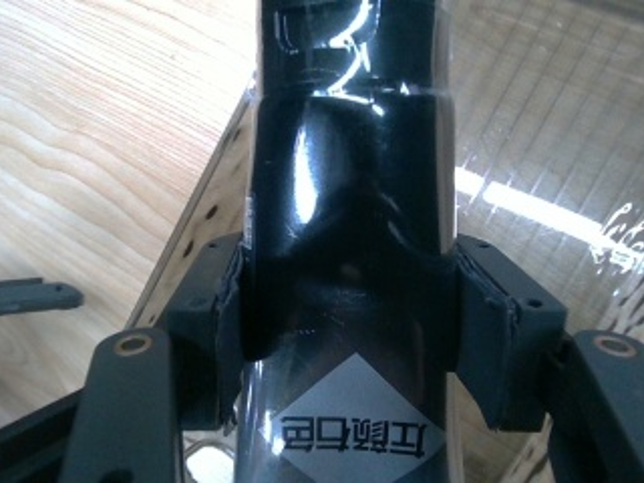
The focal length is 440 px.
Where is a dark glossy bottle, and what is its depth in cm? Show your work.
Location: (347, 302)
Endpoints: (246, 241), (451, 241)
Size in pixels = 451 - 246 = 205 px
Real size ≈ 3.9 cm
Depth = focal length × real size / size in pixels = 440 × 3.9 / 205 = 8.4 cm
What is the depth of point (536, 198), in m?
0.190
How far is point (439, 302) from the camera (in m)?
0.082
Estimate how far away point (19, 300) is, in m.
0.201
